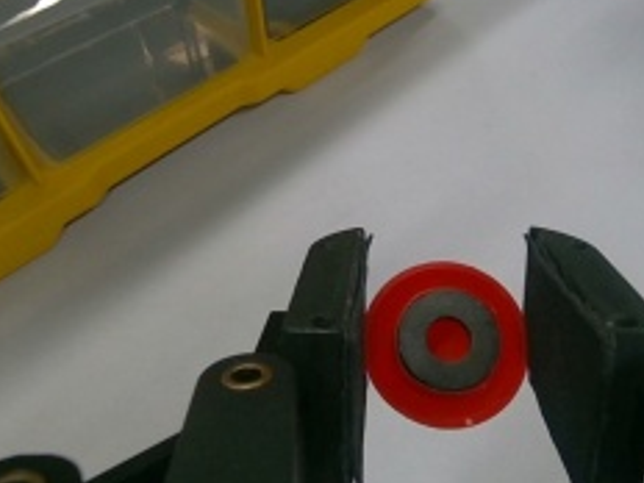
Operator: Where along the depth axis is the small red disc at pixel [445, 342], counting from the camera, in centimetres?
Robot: In camera coordinates, the small red disc at pixel [445, 342] has a depth of 9 centimetres.
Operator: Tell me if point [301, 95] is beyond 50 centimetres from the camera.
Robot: no
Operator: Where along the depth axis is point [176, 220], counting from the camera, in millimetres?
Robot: The distance between the lens and point [176, 220] is 278 millimetres.
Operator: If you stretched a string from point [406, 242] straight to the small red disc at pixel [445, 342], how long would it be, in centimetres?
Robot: Measured point to point, point [406, 242] and the small red disc at pixel [445, 342] are 18 centimetres apart.
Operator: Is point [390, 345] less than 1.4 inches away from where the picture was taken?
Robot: no
